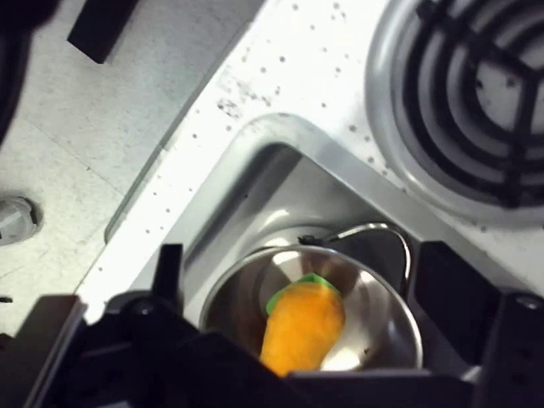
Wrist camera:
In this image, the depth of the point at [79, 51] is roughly 0.824 meters.
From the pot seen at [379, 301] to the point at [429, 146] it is 0.096 meters.
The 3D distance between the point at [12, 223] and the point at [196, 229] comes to 0.720 meters.
